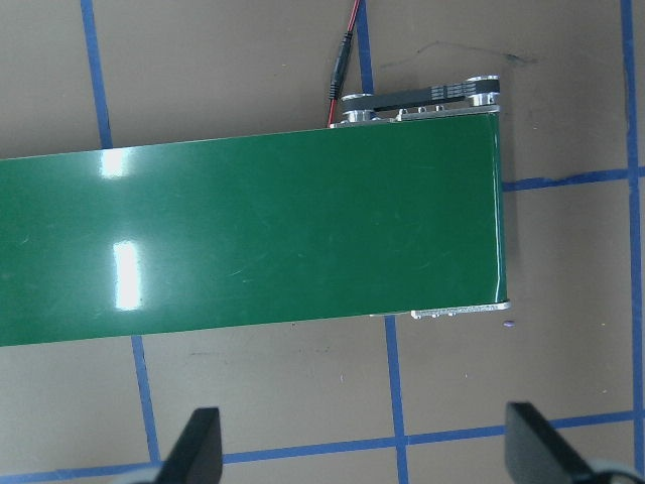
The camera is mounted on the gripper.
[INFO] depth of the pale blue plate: not in frame
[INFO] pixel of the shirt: no shirt visible
